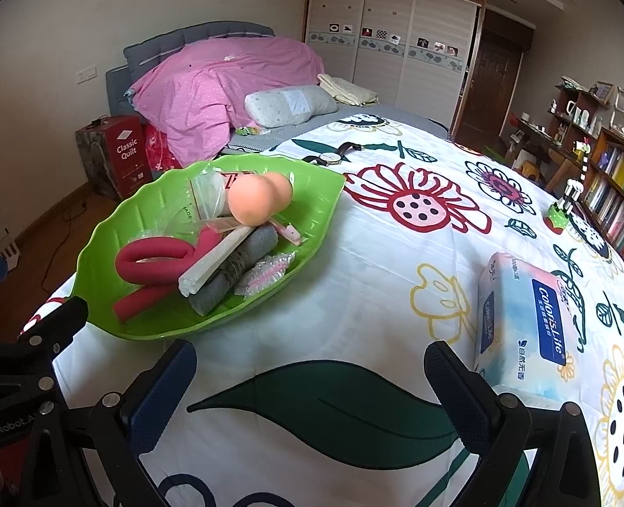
Give me the range from the camera to the tissue pack at (528, 321). Measure in centimeters.

about 13.7 centimeters

Which is at a greater distance from the camera, pixel (100, 121) or the green leaf-shaped tray at (102, 246)?

pixel (100, 121)

which one closer to camera, the peach foam ball at (251, 202) or the wristwatch at (330, 156)?

the peach foam ball

Say the depth of pixel (96, 302). Measure in centimeters.

about 14.9 centimeters

